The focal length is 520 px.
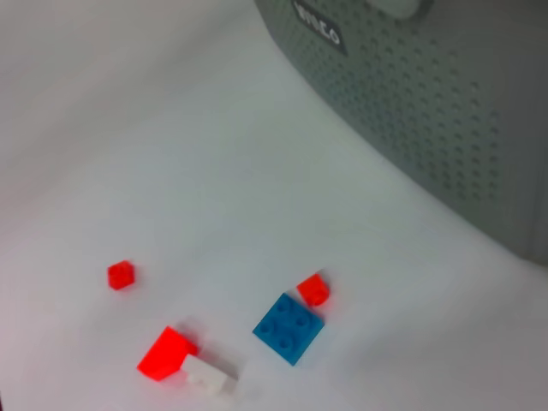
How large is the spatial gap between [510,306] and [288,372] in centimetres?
12.9

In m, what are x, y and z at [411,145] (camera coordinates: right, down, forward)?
(0.073, -0.035, 0.287)

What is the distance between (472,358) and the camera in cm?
27.7

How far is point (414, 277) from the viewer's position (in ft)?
1.012

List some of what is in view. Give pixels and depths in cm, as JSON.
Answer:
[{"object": "blue block", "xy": [288, 327], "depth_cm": 30.9}, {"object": "bin", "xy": [428, 103], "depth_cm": 23.9}]

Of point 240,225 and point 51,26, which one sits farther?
point 51,26

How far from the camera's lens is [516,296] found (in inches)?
11.18

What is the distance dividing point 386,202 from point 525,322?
108 millimetres

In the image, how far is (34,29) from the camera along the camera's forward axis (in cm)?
61.2

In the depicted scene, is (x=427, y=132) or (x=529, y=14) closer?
(x=529, y=14)

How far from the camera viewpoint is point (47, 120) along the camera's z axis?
1.687 ft

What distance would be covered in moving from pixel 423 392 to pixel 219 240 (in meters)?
0.169

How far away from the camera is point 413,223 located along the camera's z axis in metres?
0.326

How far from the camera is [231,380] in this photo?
308 mm

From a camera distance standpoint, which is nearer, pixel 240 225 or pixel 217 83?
pixel 240 225

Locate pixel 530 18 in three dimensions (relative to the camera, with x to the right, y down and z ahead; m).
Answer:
(0.072, -0.054, 0.150)

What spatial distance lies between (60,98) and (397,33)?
40.8cm

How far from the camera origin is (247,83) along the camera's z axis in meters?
0.442
